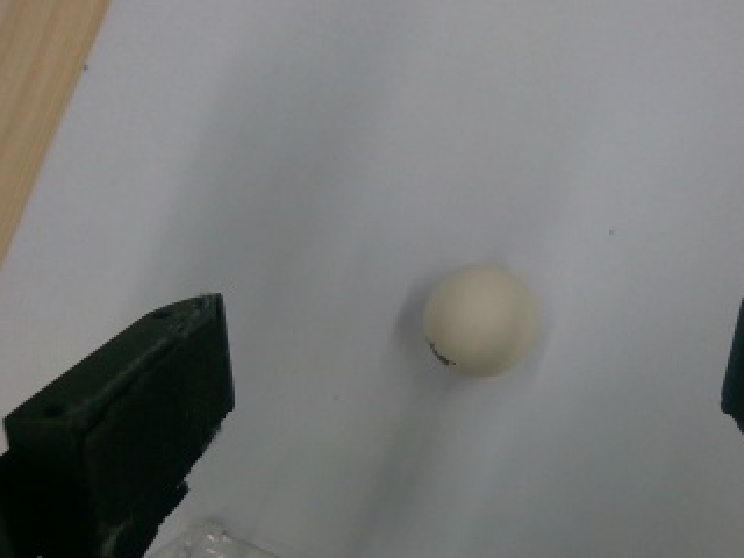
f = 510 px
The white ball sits 16.8 cm from the camera.
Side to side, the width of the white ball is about 3.8 cm.
